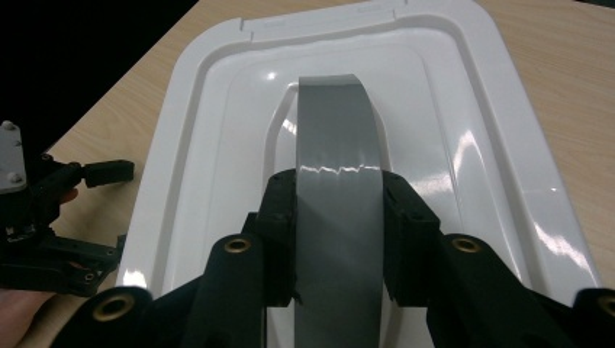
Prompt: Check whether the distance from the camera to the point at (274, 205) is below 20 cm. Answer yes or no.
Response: yes

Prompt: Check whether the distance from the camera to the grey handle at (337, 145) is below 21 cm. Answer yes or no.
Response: yes

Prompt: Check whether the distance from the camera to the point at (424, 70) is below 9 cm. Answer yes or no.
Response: no

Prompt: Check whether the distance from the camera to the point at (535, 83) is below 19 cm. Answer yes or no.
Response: no

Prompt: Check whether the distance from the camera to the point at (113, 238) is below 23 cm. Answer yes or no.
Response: no

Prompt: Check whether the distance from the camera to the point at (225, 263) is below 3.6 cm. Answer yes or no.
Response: no

